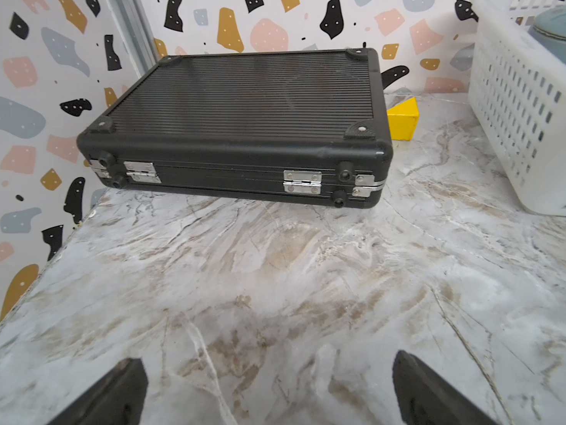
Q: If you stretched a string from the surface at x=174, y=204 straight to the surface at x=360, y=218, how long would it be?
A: Approximately 18.8 centimeters.
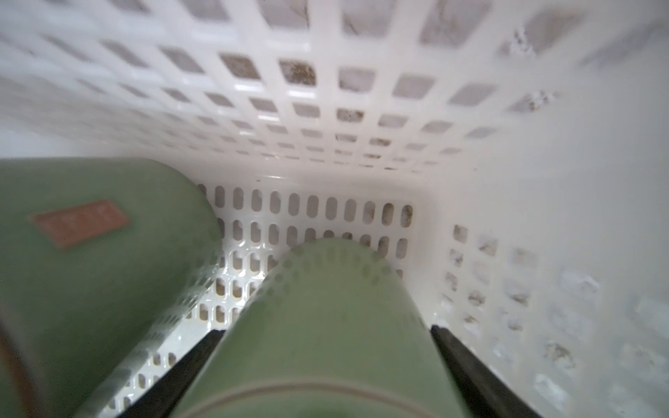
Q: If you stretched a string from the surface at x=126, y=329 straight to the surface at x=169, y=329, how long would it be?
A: Approximately 3.2 centimeters.
